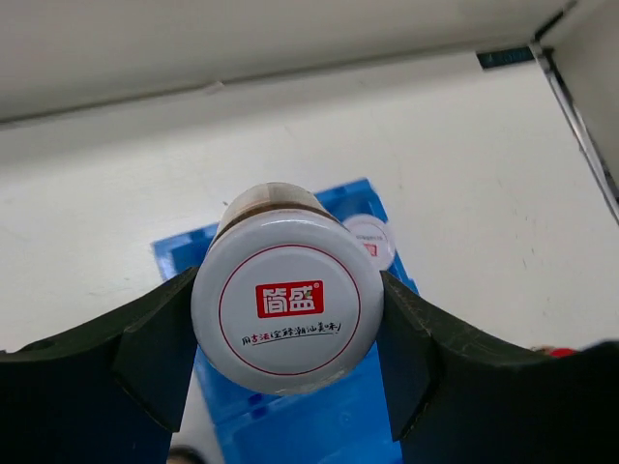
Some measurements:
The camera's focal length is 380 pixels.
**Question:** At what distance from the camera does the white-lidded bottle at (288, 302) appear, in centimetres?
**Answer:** The depth is 11.3 centimetres.

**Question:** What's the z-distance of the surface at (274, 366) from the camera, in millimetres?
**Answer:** About 118 millimetres.

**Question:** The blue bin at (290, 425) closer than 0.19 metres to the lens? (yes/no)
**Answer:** No

